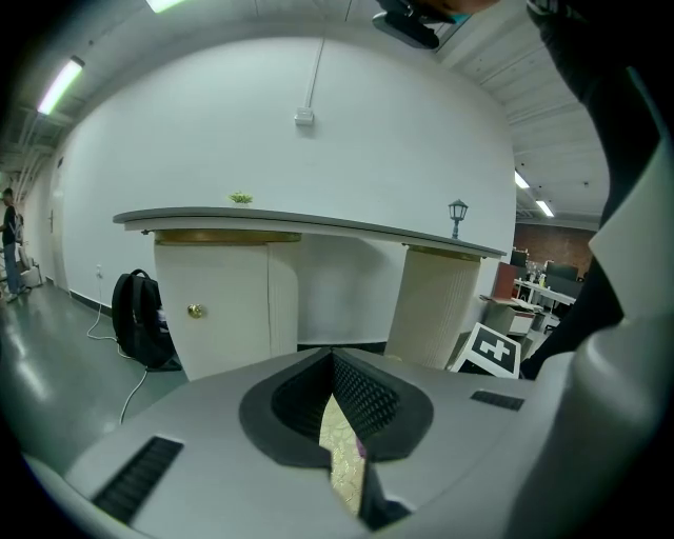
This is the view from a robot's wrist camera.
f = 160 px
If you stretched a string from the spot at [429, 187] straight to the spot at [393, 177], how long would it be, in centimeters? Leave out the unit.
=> 25.2
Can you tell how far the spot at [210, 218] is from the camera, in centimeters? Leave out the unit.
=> 16.7
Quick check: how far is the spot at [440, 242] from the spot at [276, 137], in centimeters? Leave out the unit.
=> 85.4
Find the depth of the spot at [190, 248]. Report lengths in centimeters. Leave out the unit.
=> 20.9
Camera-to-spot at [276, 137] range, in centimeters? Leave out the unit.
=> 62.8
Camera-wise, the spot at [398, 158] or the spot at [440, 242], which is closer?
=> spot at [440, 242]
